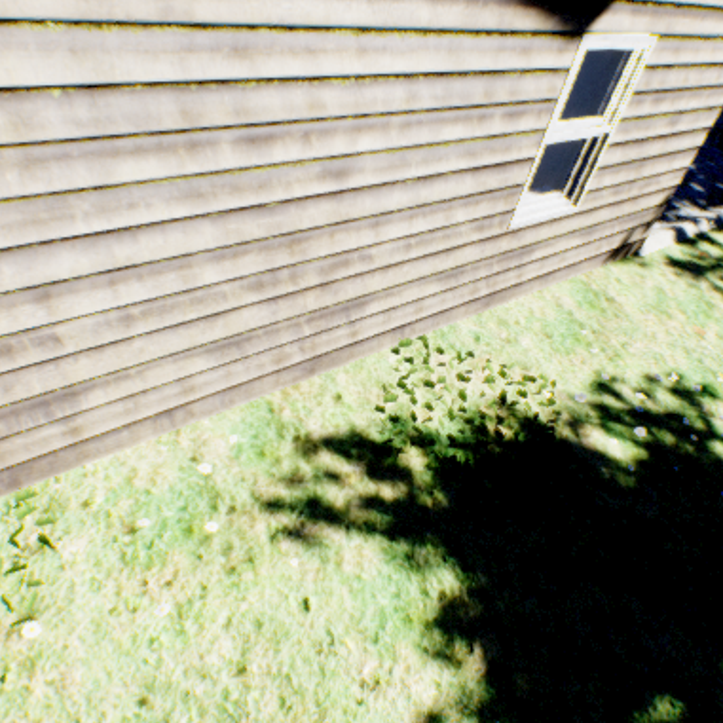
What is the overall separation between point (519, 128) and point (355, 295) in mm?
1711

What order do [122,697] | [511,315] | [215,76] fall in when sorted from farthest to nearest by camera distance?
[511,315]
[122,697]
[215,76]

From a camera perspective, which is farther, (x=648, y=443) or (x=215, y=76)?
(x=648, y=443)

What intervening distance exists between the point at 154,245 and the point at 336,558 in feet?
6.87

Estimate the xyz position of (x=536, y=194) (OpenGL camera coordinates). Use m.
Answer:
(2.41, 2.29, -8.11)

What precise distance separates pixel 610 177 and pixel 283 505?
14.2 feet

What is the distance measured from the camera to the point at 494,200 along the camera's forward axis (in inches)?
187

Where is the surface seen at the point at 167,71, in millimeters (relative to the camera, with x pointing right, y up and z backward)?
(-818, 1246, -2643)

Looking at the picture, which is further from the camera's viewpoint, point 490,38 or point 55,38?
point 490,38

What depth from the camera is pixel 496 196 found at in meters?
4.74

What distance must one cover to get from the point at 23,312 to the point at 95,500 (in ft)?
4.32

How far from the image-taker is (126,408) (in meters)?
3.83

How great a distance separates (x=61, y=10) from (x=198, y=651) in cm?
296

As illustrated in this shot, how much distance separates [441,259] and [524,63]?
1.53 meters

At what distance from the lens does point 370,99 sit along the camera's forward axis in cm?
338

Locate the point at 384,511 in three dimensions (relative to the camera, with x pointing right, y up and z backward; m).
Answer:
(0.17, -0.99, -4.05)

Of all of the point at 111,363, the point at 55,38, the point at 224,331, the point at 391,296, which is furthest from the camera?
the point at 391,296

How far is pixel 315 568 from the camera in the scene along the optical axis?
3687 millimetres

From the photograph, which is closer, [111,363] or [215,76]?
[215,76]

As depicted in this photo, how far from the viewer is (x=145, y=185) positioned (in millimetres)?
2929

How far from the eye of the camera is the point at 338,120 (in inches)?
132

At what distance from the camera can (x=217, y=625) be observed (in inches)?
132

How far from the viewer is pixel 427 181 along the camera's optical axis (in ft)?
13.5
